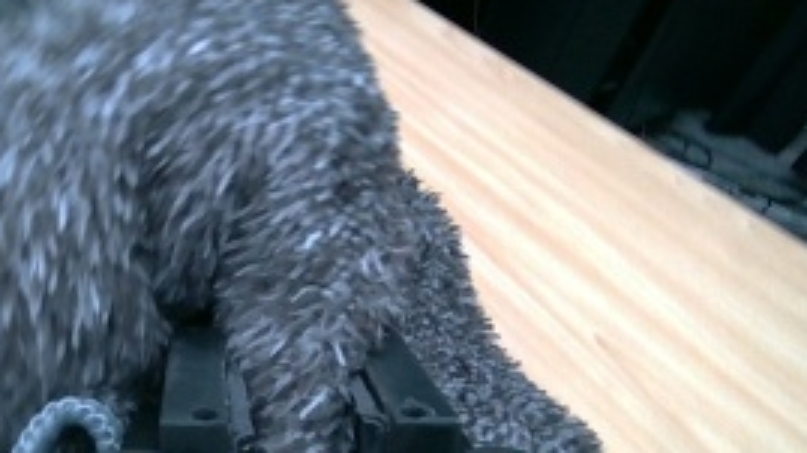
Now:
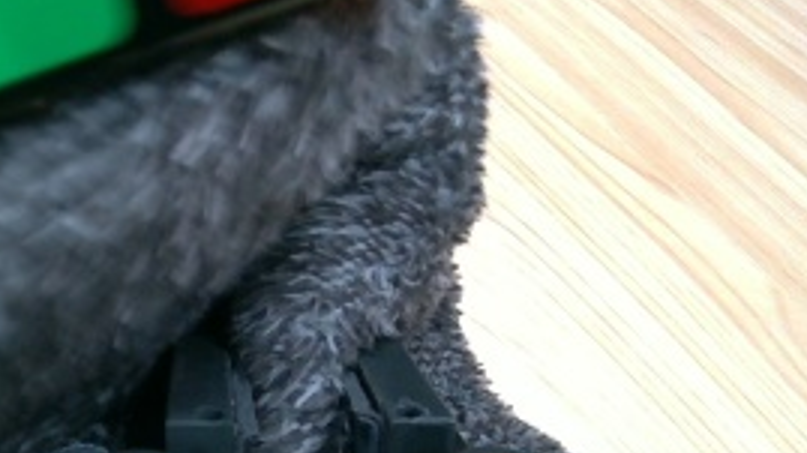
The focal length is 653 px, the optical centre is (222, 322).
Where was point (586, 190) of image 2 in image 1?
hidden
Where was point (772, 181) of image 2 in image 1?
[513, 305]
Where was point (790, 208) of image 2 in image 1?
[526, 326]
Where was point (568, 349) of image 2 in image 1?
out of view
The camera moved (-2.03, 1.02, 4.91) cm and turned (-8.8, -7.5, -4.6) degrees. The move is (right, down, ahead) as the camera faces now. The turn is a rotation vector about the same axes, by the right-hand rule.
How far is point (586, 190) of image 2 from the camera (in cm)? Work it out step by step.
Same point in image 1: hidden, so can't triangulate
Depth ≈ 22.6 cm
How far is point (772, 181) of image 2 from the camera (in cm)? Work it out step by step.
Same point in image 1: (513, 305)
Lens distortion: small
With the camera's turn undone = (513, 305) rotated by (8.8, 7.5, 4.6) degrees = (632, 228)
Parallax in x = 632 − 772 = -140 px
Pixels from centre = 632 − 222 = 410 px
Depth = (focal length × move right − pixels from centre × move ahead) ÷ parallax = (653 × (-2.03) − 410 × 4.91) ÷ (-140) = (-1325.59 − 2013.1) ÷ (-140) = -3338.69 ÷ (-140) = 23.8 cm
